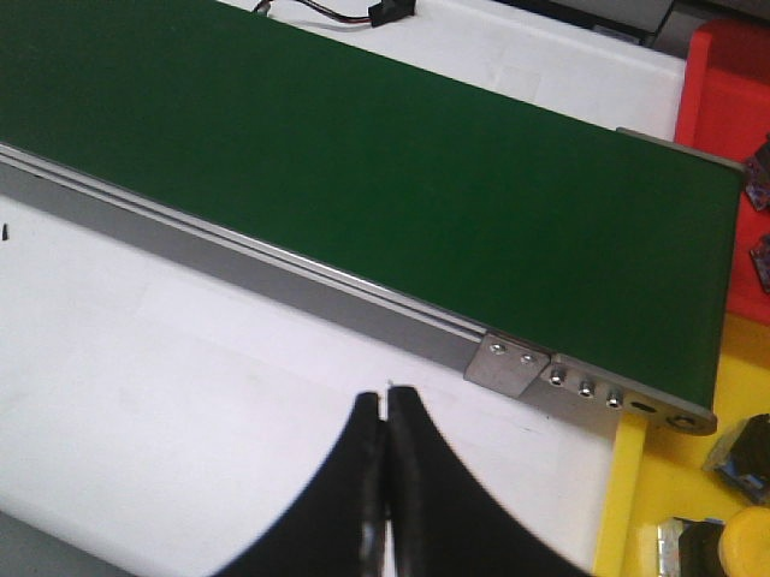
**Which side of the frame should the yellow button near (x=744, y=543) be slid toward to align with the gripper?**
left

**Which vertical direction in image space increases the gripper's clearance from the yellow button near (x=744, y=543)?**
up

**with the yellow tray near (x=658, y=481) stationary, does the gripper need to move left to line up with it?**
No

